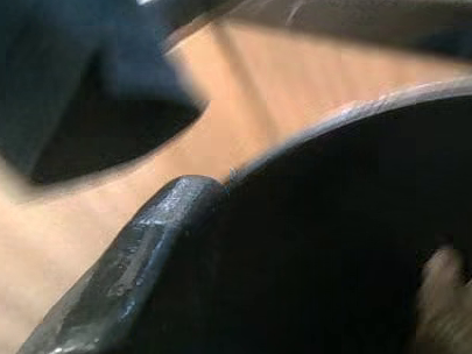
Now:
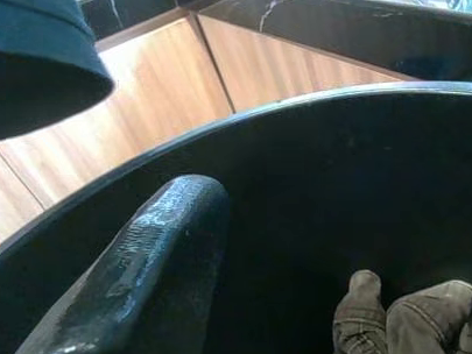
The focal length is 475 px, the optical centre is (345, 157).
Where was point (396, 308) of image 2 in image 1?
out of view
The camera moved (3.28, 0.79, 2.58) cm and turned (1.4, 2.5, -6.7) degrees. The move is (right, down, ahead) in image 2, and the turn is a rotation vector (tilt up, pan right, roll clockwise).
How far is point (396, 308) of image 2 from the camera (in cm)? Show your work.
Match in image 1: out of view, so can't triangulate
Estimated depth ≈ 29.8 cm
